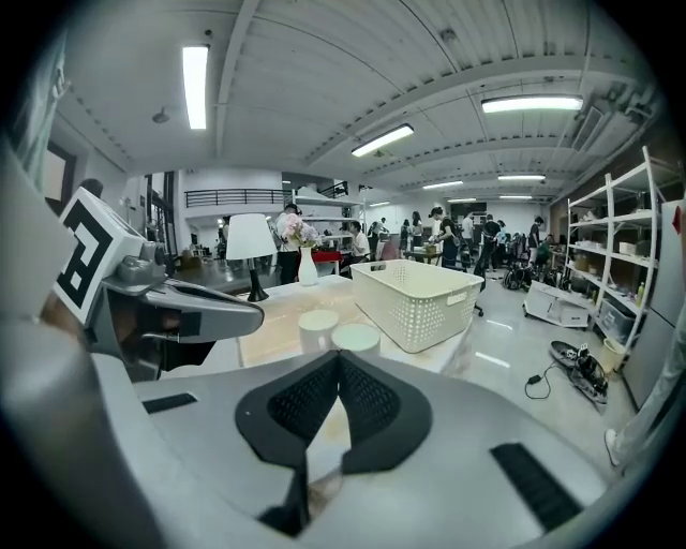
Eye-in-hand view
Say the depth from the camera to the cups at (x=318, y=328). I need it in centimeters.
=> 28.4 cm
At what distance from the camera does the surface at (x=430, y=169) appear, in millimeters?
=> 3474 mm
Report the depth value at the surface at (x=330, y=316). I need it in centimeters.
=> 32.3 cm
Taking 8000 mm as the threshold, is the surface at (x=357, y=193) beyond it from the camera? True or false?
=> False
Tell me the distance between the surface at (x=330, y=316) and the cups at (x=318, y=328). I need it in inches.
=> 1.8 in
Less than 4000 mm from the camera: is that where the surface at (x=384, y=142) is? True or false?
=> True
